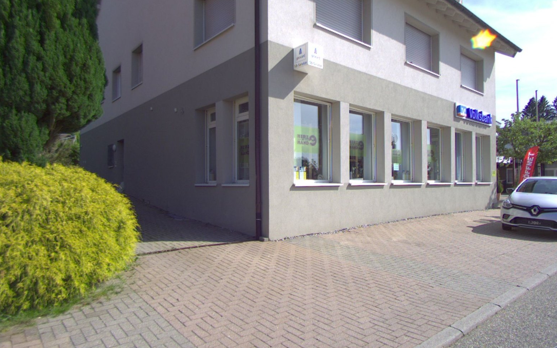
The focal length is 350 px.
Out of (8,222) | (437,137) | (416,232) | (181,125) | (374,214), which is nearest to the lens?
(8,222)

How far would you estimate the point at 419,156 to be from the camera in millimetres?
11377

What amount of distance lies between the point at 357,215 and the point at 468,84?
814cm

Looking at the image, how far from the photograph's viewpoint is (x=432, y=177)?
42.6 feet

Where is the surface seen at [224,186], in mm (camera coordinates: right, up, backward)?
(-1296, -287, -8470)

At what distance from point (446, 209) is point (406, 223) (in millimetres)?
3368

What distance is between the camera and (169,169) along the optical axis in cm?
1089

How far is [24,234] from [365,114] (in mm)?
8701

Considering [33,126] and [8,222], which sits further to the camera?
[33,126]

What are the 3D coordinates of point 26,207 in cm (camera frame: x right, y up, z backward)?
(-254, -33, -356)

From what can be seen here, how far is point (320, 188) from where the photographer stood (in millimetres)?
8112

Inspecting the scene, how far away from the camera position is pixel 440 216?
36.1ft

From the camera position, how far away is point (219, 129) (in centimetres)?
864

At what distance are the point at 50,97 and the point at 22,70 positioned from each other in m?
0.46

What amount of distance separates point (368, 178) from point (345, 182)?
1.74 m

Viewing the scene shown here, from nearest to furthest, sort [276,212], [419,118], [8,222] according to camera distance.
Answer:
1. [8,222]
2. [276,212]
3. [419,118]

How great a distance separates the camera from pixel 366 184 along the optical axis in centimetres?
929

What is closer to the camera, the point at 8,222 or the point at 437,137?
the point at 8,222

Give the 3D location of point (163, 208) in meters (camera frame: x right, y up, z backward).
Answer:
(-3.64, -1.05, -11.17)

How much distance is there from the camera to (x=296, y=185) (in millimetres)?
7629

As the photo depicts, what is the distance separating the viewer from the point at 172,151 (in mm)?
10706

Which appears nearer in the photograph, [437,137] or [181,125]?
[181,125]

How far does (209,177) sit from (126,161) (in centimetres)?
604
